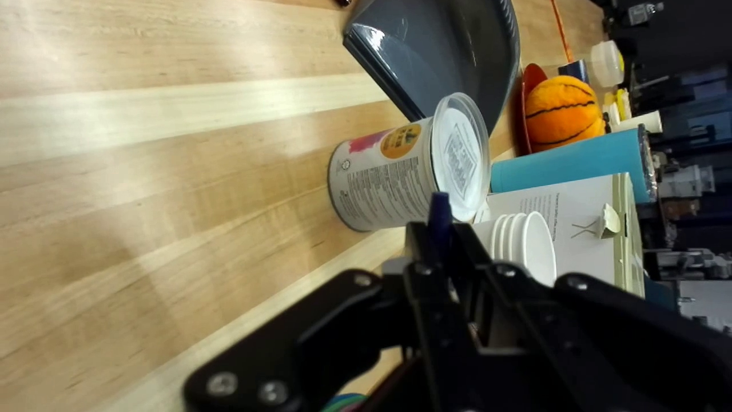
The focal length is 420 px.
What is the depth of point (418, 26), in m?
0.44
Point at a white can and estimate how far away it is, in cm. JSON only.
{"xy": [423, 158], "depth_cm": 25.8}
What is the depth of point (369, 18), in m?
0.36
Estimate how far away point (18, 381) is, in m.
0.16
